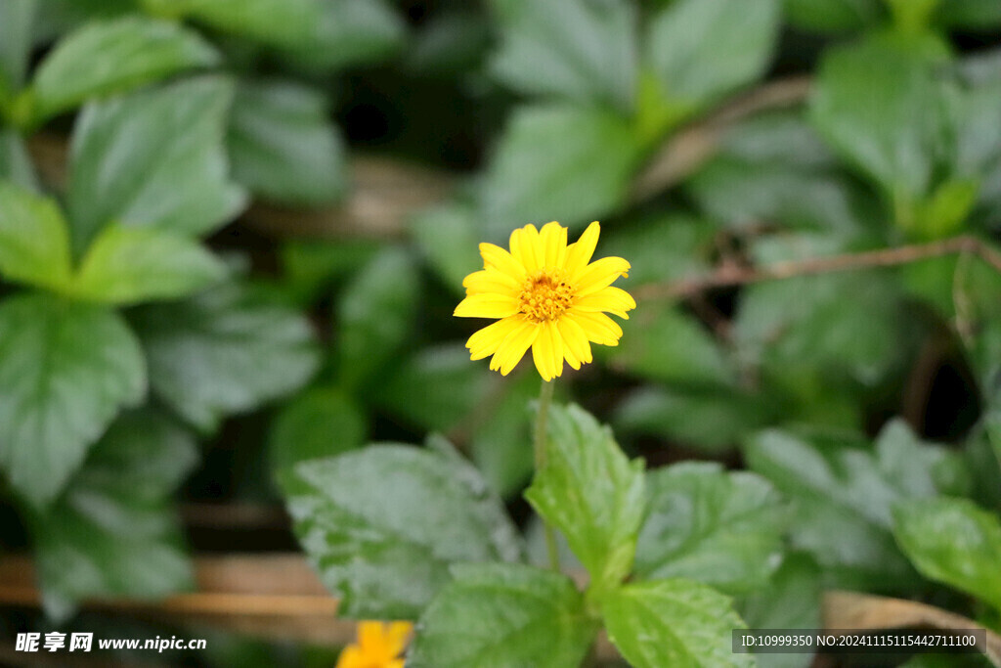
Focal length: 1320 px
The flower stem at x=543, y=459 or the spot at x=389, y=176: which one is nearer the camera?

The nearer one is the flower stem at x=543, y=459.

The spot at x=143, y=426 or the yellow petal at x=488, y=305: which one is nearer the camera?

The nearer one is the yellow petal at x=488, y=305.

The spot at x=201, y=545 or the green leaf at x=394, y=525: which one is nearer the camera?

The nearer one is the green leaf at x=394, y=525.

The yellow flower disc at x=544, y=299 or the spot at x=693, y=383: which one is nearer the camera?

The nearer one is the yellow flower disc at x=544, y=299.

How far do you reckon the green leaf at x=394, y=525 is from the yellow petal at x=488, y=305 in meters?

Approximately 0.046 metres.

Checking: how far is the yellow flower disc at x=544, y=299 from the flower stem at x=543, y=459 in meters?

0.024 metres

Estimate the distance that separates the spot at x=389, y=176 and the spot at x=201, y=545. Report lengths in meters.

I get 0.096 metres.

